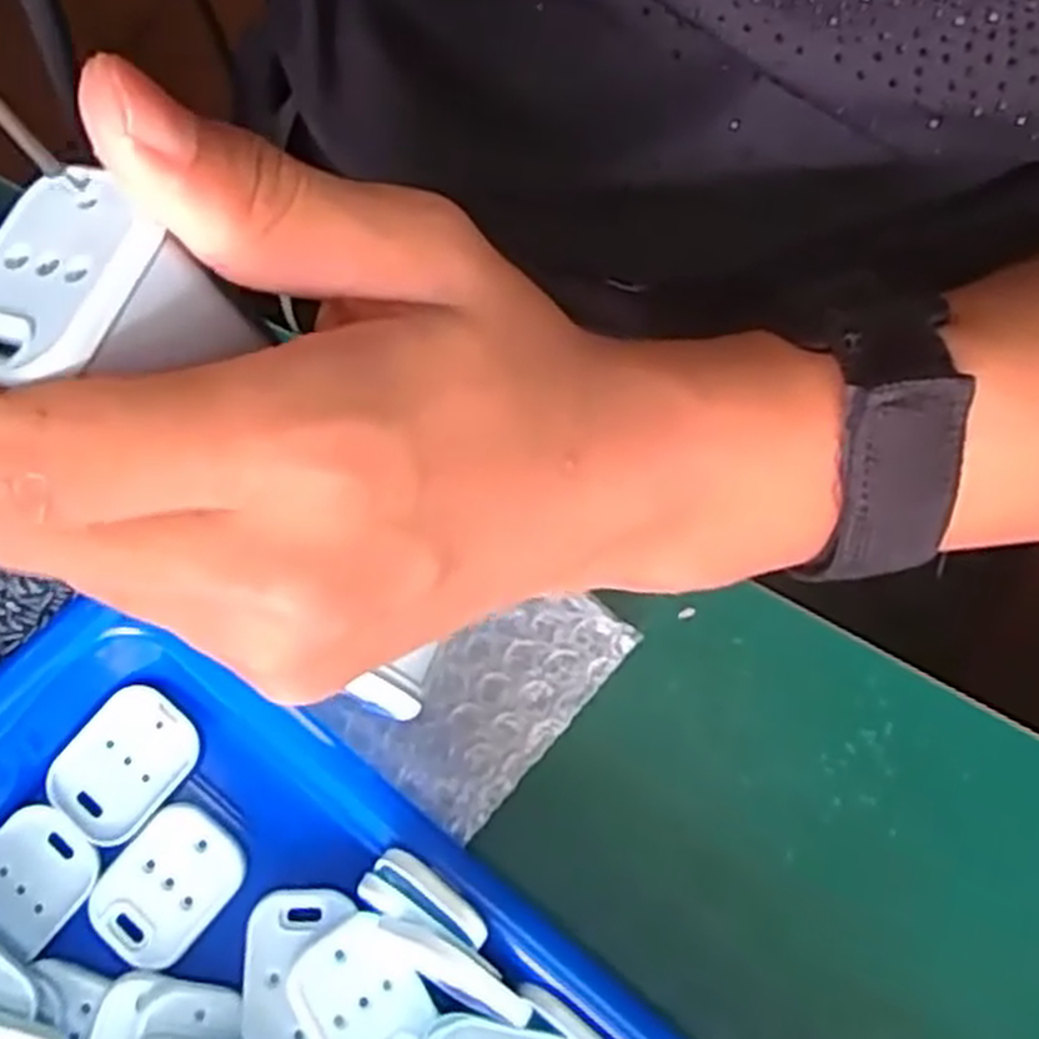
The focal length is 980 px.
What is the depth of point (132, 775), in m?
0.264
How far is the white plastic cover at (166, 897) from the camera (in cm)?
25.6
